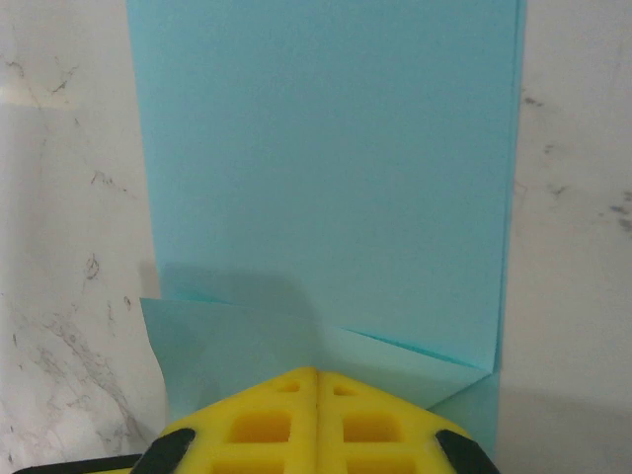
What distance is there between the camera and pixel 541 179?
6.2 centimetres

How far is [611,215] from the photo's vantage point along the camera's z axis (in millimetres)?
57

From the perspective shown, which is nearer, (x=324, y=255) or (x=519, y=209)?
(x=519, y=209)

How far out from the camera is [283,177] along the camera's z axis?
9.1 centimetres

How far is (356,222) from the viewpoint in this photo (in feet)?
0.269

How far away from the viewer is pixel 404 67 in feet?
0.235

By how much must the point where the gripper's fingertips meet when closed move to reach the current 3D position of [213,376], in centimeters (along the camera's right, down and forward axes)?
(-3.2, 0.5, 2.4)

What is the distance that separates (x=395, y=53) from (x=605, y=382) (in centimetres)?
6.6

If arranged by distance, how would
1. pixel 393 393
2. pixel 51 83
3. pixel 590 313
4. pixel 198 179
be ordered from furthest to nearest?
pixel 51 83
pixel 198 179
pixel 393 393
pixel 590 313

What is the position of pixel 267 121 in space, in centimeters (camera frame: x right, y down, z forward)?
(-1.2, -2.8, 9.2)

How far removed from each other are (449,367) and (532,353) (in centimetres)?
1.5

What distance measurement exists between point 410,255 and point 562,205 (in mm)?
27

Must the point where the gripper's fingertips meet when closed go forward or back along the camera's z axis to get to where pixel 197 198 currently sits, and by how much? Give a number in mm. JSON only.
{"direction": "forward", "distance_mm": 17}

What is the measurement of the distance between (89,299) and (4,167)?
3.69 inches

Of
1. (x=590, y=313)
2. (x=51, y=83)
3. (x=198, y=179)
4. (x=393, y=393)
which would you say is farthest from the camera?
(x=51, y=83)

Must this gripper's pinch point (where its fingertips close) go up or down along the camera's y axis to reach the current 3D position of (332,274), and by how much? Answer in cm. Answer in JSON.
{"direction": "up", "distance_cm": 2.8}

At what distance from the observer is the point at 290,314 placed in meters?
0.096

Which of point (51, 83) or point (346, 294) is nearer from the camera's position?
point (346, 294)

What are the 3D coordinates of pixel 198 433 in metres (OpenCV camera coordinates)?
(-0.019, 0.031, 0.062)

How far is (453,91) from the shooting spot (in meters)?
0.067

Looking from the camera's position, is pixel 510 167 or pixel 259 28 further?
pixel 259 28

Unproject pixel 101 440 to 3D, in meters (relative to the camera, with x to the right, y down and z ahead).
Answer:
(-0.097, 0.091, 0.174)

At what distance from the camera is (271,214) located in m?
0.095

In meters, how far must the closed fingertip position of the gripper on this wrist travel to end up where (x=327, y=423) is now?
0.028

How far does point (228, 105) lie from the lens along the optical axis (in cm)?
9.8

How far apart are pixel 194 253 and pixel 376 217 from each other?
61mm

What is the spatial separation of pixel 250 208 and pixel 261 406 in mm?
48
